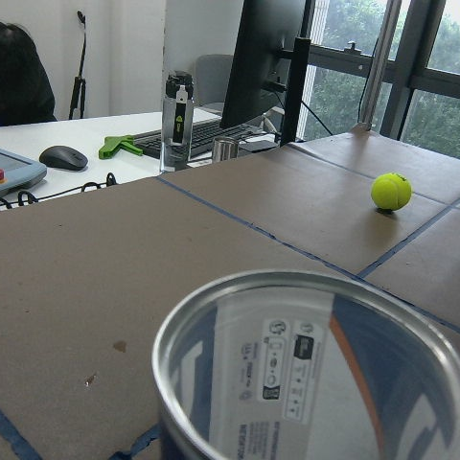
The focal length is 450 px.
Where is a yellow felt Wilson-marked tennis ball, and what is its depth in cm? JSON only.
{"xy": [390, 192], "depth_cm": 75.2}
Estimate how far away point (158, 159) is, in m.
1.15
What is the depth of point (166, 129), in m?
0.99
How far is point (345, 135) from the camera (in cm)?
125.3
